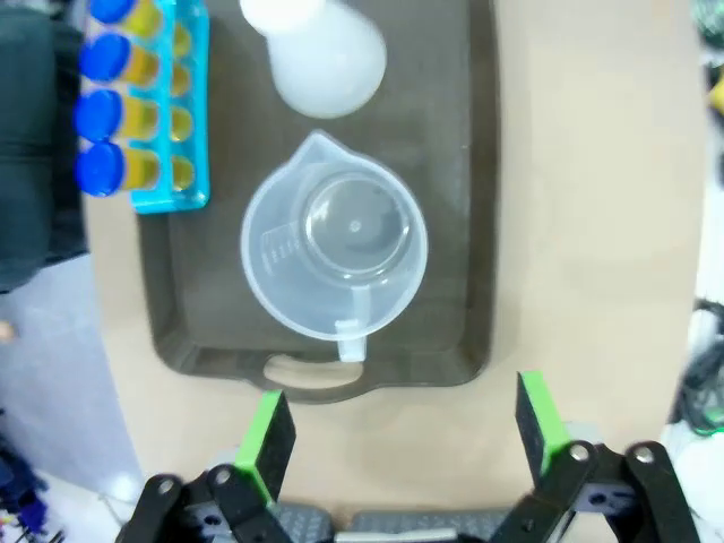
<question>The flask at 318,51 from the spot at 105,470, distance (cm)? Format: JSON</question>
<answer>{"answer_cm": 218.9}</answer>
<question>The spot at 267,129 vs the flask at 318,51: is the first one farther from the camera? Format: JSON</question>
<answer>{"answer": true}</answer>
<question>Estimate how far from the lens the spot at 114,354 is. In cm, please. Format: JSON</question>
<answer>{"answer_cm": 37.3}</answer>
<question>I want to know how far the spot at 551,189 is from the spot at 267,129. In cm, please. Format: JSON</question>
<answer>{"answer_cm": 22.9}</answer>
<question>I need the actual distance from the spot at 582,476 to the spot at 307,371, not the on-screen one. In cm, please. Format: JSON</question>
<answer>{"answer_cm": 29.2}</answer>
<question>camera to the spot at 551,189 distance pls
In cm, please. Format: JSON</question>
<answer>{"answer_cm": 29.8}</answer>
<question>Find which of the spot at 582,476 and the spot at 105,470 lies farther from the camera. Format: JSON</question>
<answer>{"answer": "spot at 105,470"}</answer>
